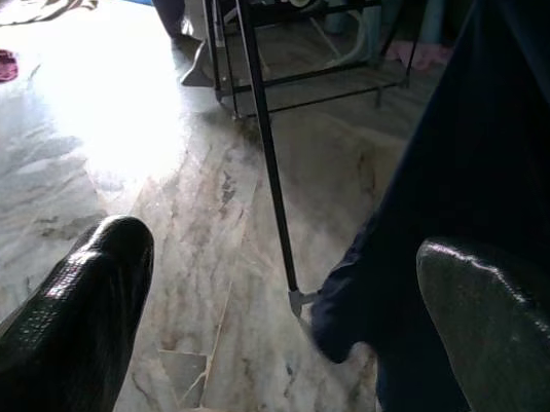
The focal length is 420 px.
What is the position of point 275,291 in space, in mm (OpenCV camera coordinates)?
(1, 191, 932)

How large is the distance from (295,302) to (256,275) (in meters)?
0.13

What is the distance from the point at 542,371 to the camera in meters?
0.06

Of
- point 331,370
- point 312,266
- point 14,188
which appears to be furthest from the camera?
point 14,188

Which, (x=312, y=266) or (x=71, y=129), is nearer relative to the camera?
(x=312, y=266)

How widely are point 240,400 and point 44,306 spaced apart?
31.44 inches

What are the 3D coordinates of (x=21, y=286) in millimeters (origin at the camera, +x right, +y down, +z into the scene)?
(-595, 188, 960)

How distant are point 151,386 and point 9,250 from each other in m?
0.55

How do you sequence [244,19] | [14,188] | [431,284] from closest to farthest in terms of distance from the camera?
[431,284] < [244,19] < [14,188]

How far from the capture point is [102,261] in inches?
2.91

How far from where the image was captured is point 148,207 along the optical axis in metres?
1.12

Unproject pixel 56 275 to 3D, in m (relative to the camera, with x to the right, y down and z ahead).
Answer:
(-0.036, 0.012, 0.068)

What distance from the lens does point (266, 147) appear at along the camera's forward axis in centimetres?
73.7

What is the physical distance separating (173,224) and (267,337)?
0.40m

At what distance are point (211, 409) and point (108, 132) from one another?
3.096 ft

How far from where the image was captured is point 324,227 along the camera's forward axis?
1.04m

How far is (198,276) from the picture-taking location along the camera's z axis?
0.96 m

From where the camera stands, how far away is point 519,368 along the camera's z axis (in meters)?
0.07

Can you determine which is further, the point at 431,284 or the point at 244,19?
the point at 244,19

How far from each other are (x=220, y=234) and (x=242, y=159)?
0.28 m

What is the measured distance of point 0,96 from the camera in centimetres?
151.8

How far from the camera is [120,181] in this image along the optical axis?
1189 mm

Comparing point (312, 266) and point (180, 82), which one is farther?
point (180, 82)
